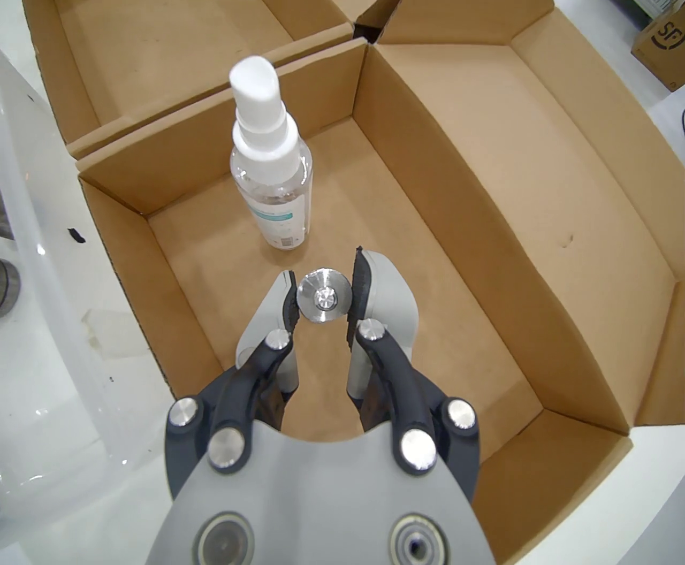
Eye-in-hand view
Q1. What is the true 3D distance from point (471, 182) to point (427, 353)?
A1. 13.1 centimetres.

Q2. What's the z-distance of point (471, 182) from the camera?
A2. 16.4 centimetres.

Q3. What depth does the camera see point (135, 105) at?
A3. 22.1 centimetres.

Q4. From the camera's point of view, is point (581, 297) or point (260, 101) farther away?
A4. Point (581, 297).

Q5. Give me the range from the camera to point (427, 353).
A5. 20.3 centimetres.

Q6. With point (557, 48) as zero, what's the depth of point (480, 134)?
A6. -5.7 centimetres.

